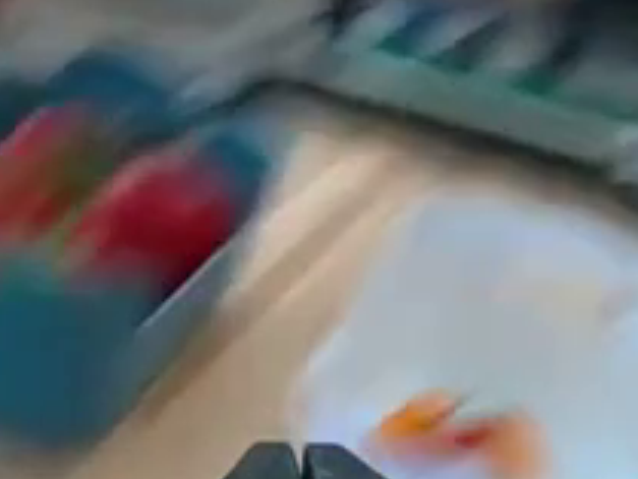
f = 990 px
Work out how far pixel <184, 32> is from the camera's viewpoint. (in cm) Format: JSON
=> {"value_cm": 464.5}
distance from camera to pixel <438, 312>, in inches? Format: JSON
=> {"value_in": 16.6}
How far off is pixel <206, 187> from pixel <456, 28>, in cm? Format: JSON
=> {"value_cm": 150.8}
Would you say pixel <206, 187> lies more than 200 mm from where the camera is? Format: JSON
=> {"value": true}
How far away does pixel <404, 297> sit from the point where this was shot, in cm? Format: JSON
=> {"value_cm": 41.5}
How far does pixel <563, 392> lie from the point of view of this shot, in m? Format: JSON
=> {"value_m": 0.420}
